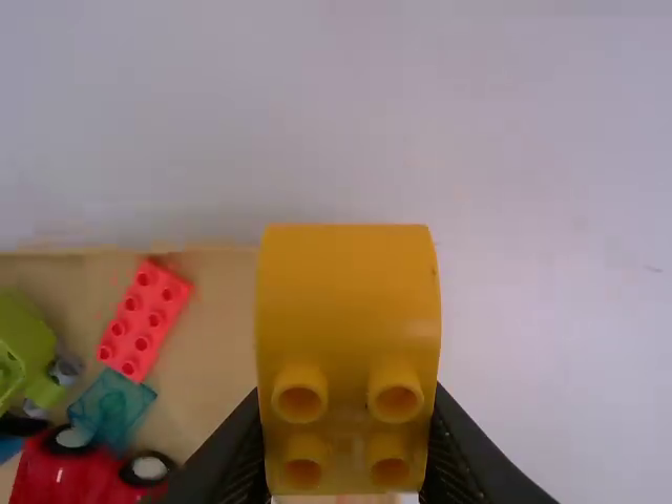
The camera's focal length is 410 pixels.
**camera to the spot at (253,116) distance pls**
0.226 m

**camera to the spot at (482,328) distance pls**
0.219 m

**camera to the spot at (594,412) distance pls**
0.214 m

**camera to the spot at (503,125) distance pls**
0.212 m

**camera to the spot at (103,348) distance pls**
0.228 m

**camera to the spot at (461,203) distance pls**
0.217 m

